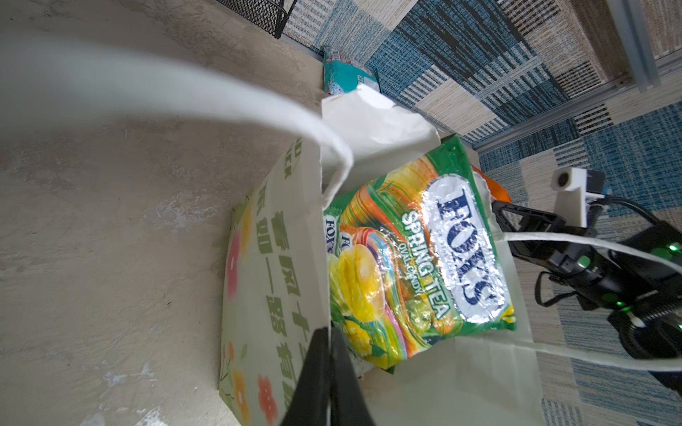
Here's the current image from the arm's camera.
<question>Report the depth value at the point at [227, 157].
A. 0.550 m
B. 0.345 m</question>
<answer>B</answer>
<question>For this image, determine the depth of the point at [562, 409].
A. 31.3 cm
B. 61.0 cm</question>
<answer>B</answer>
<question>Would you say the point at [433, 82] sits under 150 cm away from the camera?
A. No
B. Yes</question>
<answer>B</answer>
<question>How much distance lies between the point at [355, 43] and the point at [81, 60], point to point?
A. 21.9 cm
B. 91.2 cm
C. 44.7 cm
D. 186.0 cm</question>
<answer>C</answer>
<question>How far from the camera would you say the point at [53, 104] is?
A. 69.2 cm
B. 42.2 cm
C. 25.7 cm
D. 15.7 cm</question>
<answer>C</answer>
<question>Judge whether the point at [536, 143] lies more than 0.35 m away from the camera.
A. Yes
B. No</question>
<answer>A</answer>
